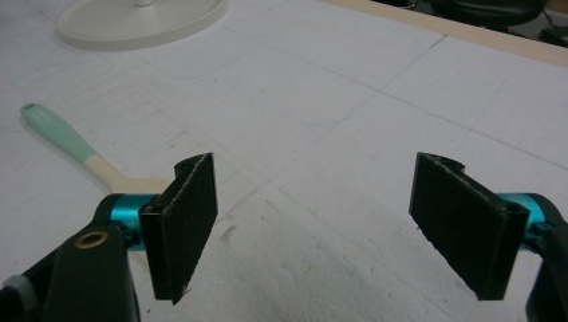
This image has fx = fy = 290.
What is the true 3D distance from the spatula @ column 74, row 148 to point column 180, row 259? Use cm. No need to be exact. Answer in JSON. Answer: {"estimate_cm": 18}
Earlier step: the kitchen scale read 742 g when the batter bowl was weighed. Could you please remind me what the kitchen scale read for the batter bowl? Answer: It read 742 g.
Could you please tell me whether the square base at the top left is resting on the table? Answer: The base resting on the table at the top left is actually round, not square.
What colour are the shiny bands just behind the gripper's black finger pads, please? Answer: The shiny bands are turquoise blue.
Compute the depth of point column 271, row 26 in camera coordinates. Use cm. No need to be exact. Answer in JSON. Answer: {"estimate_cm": 33}
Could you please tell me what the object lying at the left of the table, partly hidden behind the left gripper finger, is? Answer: It looks like a spatula.
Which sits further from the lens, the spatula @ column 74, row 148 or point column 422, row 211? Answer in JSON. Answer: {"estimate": "spatula @ column 74, row 148"}
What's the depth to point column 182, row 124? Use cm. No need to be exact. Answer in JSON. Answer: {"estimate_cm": 22}
